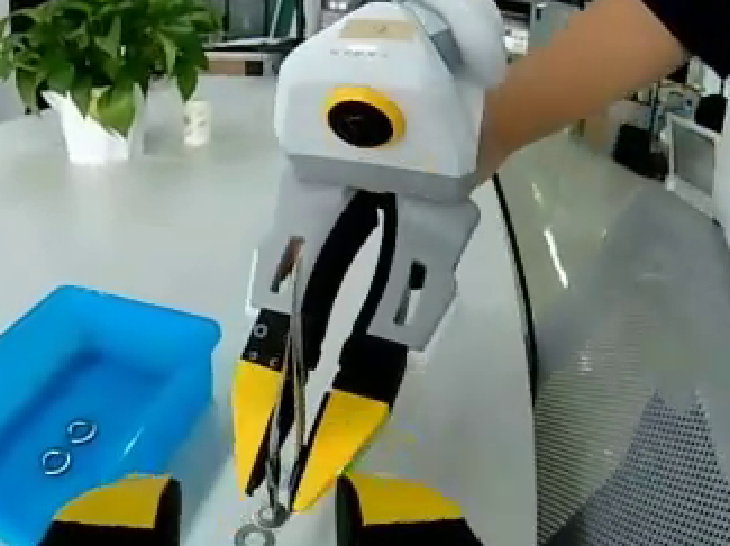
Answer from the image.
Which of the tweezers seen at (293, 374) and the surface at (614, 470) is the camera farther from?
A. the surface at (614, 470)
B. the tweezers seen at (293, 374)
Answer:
A.
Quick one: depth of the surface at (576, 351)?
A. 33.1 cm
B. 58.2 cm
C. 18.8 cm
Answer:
A.
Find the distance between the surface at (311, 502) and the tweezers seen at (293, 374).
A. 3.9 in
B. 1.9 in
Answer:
B.
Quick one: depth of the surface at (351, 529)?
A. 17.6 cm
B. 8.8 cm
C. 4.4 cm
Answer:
B.
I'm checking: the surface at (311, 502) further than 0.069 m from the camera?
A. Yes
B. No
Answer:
A.
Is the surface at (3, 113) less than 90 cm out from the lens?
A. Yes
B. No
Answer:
B.
